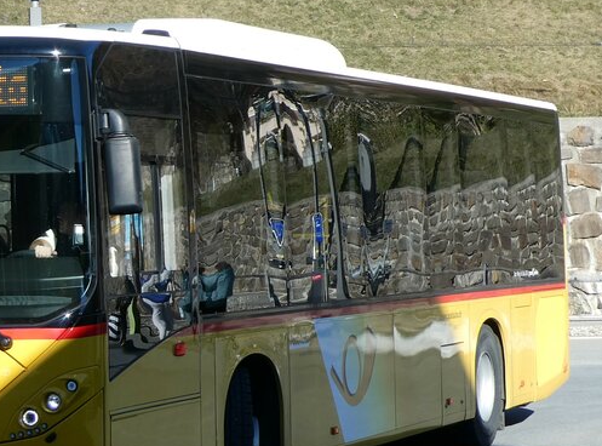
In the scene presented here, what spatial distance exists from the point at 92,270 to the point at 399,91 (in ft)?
15.9

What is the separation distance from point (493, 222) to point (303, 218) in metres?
4.10

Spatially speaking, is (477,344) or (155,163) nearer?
(155,163)

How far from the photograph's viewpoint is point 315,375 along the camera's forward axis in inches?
459

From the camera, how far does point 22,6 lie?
38006 millimetres

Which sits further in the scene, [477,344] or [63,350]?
[477,344]

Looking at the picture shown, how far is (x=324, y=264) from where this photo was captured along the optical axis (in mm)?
11896

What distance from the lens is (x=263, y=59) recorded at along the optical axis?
11270 mm

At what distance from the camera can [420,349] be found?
531 inches

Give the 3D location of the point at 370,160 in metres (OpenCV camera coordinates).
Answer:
(0.48, -0.44, 12.73)

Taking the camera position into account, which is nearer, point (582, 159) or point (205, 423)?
point (205, 423)

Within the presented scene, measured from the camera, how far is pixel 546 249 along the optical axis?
1708 centimetres

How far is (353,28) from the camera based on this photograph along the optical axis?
39207mm

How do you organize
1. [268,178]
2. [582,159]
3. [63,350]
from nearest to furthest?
[63,350]
[268,178]
[582,159]

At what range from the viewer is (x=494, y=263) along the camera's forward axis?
15.4 metres

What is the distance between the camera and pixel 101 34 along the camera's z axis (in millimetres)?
9568

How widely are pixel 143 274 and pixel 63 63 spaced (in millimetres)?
1215

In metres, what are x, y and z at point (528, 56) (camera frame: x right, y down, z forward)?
(4.70, -3.46, 37.71)

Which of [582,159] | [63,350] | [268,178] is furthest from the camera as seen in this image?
[582,159]

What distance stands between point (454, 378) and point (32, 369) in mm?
5843

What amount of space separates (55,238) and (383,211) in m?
4.29

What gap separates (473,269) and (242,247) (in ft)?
14.8

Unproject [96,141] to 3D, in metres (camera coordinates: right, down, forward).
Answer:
(-1.05, -0.42, 9.18)
